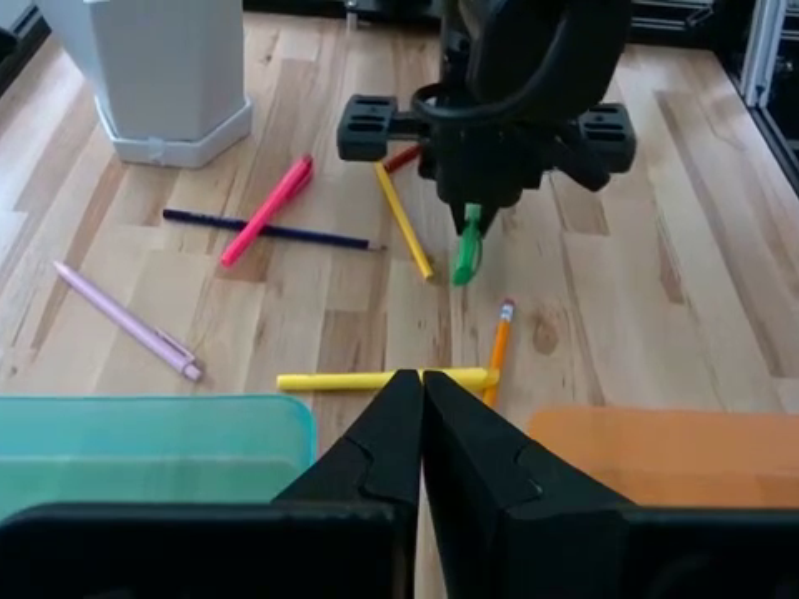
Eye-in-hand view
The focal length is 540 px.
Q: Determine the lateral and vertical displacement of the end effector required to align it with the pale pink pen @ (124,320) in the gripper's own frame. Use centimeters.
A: 18.1 centimeters to the left; 7.7 centimeters down
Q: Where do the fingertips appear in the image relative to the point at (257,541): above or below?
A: above
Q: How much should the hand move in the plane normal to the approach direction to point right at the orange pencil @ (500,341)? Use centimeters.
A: 7.0 centimeters to the right; 9.3 centimeters down
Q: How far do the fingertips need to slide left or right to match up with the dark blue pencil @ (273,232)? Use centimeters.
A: 9.2 centimeters to the left
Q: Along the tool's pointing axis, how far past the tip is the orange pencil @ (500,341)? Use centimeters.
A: 23.7 centimeters
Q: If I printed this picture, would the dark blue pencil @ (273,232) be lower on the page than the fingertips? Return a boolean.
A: false
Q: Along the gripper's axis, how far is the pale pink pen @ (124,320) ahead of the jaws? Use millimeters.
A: 235 millimeters
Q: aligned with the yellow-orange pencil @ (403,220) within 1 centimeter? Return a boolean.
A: false
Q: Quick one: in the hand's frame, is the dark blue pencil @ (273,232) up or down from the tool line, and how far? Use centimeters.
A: 3.3 centimeters down
